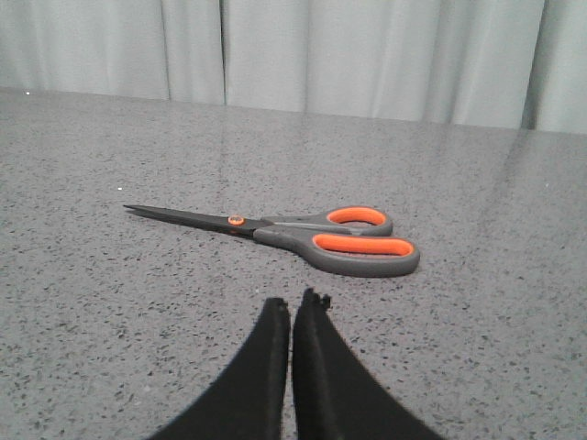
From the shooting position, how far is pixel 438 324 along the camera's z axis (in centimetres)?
24.1

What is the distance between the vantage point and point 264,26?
540 millimetres

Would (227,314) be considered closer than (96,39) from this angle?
Yes

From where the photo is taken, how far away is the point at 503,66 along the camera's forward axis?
57.0 centimetres

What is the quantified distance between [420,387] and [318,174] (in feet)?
0.785

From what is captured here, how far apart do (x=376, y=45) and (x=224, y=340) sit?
453 millimetres

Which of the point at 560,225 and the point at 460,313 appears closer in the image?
the point at 460,313

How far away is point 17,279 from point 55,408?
3.74 inches

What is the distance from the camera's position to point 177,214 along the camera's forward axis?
31.1cm

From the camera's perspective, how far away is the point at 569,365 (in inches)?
8.78

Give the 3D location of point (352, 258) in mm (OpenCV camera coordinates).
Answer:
(35, 34, 271)

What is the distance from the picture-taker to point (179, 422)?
0.212 feet

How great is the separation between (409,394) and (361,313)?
5.3 cm

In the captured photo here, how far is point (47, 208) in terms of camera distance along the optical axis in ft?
1.026

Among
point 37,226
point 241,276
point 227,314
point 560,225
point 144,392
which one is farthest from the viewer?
point 560,225

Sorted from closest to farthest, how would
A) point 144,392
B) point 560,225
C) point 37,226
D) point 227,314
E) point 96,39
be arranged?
point 144,392 < point 227,314 < point 37,226 < point 560,225 < point 96,39

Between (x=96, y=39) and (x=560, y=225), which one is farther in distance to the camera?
(x=96, y=39)

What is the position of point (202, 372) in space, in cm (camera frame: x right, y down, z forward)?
(-4.0, 7.4, 19.8)

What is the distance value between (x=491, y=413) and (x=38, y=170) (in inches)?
13.99

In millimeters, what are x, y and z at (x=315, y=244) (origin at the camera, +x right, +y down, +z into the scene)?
(14, 27, 282)

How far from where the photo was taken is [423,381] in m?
0.205

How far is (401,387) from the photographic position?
20.1cm

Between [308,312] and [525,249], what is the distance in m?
0.272
